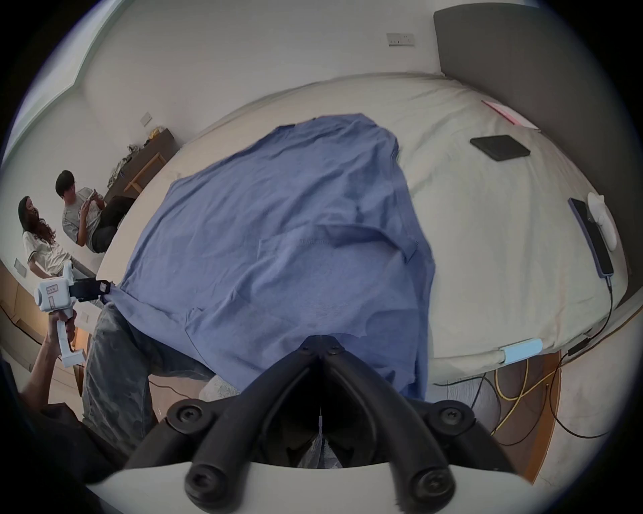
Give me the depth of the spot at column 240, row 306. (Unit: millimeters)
Roughly 181 millimeters.
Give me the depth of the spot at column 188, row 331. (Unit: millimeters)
Roughly 176 millimeters.
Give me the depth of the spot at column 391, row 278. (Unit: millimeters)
Roughly 157 millimeters.
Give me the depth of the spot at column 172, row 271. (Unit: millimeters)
Roughly 264 millimeters.
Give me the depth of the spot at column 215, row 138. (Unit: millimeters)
Roughly 713 millimeters.
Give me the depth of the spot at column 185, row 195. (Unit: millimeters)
Roughly 393 millimeters.
